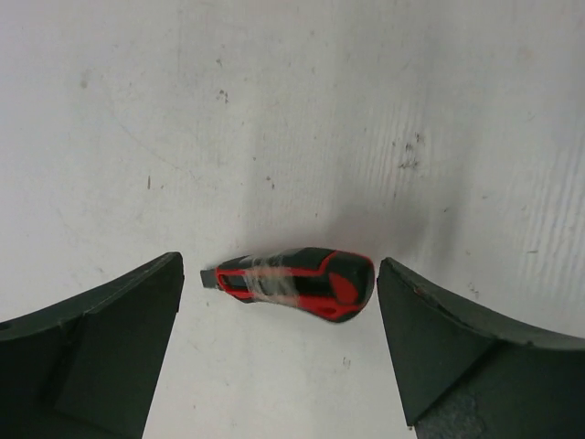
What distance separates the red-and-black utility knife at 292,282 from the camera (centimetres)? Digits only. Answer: 18.9
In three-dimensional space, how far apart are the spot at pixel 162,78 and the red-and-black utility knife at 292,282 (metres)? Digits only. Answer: 0.219
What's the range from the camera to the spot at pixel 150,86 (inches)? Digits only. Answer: 12.1
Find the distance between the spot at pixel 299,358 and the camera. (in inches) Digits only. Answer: 10.8
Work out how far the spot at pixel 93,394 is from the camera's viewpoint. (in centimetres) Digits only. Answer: 8.5
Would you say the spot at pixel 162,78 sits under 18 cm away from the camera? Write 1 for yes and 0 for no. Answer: 0
